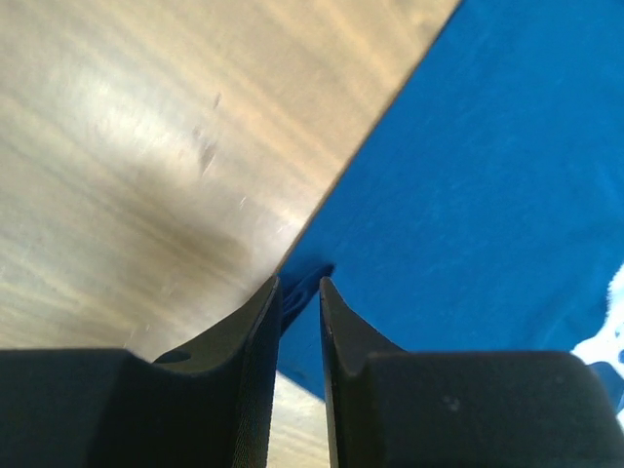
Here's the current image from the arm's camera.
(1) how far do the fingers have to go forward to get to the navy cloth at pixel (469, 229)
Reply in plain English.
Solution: The along-axis distance from the fingertips to the navy cloth at pixel (469, 229) works out to 3 inches.
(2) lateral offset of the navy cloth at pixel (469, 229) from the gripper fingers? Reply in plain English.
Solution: For the fingers to line up with the navy cloth at pixel (469, 229), the hand should shift 4 inches right.
